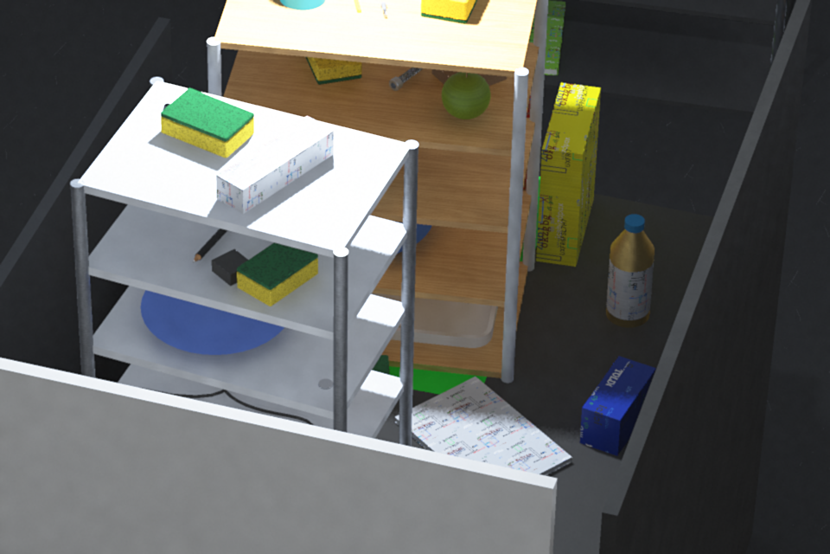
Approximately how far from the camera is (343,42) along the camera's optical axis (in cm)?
472.1

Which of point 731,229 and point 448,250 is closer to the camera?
point 731,229

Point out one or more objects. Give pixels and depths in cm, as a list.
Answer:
- pen (209, 244): 456.1 cm

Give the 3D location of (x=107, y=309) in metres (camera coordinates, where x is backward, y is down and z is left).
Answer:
(-5.429, 0.053, 0.499)

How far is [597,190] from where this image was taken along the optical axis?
6.50 metres

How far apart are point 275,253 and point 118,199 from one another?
0.23 metres

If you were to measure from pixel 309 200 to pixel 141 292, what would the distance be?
39.8 centimetres

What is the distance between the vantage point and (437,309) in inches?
202.16

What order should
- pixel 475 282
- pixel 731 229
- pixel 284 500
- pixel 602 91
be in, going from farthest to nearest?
pixel 602 91 → pixel 475 282 → pixel 731 229 → pixel 284 500

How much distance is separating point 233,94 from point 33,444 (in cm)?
71.8

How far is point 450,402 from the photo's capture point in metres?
4.97

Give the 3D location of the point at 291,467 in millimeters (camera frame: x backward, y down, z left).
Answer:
(-4268, 244, 157)

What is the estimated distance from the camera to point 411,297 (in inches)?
184.47

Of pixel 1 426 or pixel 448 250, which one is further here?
pixel 448 250

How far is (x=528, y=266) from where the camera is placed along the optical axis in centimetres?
522.7

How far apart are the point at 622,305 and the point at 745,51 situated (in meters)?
1.86

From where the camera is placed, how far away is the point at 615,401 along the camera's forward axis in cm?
489.1

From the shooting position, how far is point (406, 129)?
4.80m
